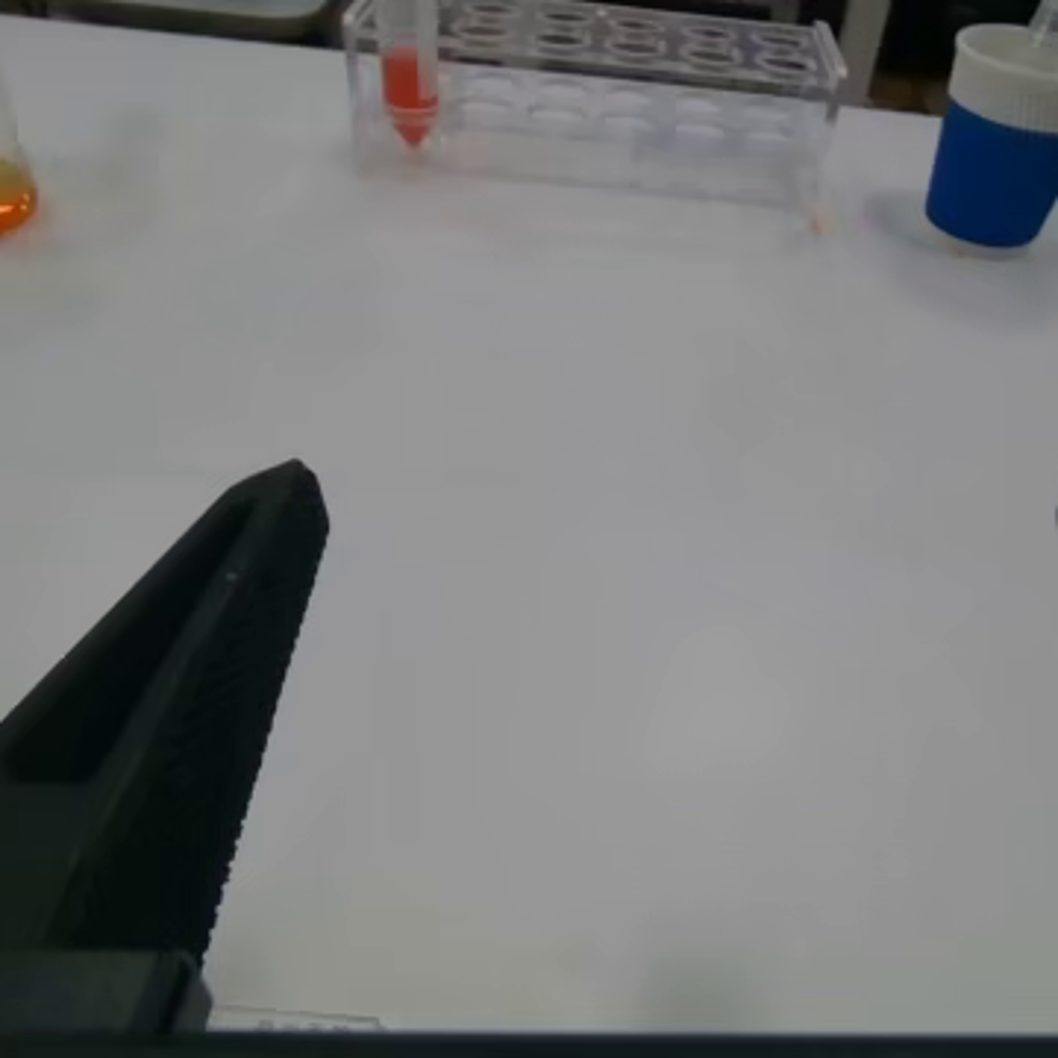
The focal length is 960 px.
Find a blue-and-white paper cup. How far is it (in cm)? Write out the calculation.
Pixel: (1030, 104)
Edges: (996, 247), (1040, 61)
Span in pixels = √((1040 − 996)² + (247 − 61)²) = 191 px
Physical span ≈ 8.8 cm
Depth = focal length × physical span / span in pixels = 960 × 8.8 / 191 = 44.2 cm
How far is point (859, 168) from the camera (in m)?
0.551
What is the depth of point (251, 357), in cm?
36.9
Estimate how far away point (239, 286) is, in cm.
40.4
